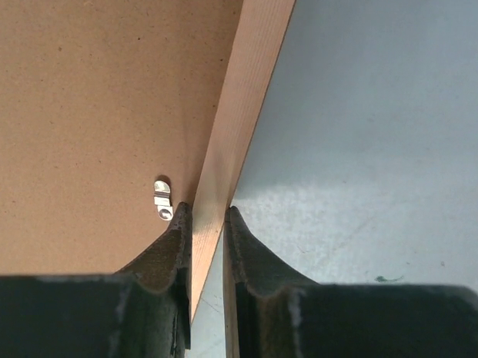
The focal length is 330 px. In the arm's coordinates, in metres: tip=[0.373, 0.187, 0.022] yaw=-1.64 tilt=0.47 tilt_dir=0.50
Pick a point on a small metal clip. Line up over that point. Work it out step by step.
Small metal clip: pixel (162, 188)
Going straight down, the gripper lands at: (212, 205)
Error right in the picture ~ -0.026 m
Error up in the picture ~ 0.003 m
Picture right, in the arm's axes = (cos(yaw), sin(yaw)) = (cos(-1.64), sin(-1.64)) = (-0.069, -0.998)
Picture up, in the arm's axes = (-sin(yaw), cos(yaw)) = (0.998, -0.069)
Move = error right * picture right + error up * picture up = -0.026 * (-0.069, -0.998) + 0.003 * (0.998, -0.069) = (0.005, 0.026) m
Goal = tip + move = (0.373, 0.187) + (0.005, 0.026) = (0.378, 0.213) m
Length of the move = sqrt(0.005**2 + 0.026**2) = 0.026 m
Lined up to begin with (within 0.02 m)? 0.026 >= 0.02, so no
